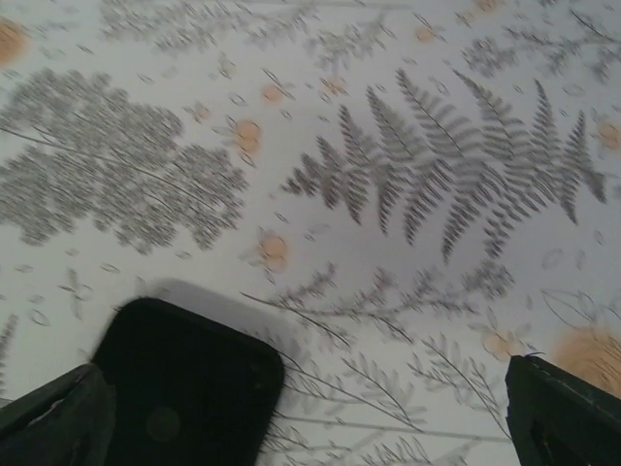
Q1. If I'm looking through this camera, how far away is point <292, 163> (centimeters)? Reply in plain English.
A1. Approximately 20.0 centimeters.

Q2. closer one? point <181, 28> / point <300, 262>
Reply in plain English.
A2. Point <300, 262> sits closer.

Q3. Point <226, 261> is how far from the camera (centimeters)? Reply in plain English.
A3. The camera is 18.6 centimeters from point <226, 261>.

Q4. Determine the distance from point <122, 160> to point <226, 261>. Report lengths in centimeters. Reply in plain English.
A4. The distance is about 7.1 centimeters.

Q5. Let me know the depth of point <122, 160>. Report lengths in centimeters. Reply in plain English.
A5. Close to 19.7 centimeters.

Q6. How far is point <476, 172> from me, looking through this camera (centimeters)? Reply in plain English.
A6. Estimated at 20.3 centimeters.

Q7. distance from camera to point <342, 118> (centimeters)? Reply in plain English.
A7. The depth is 20.8 centimeters.

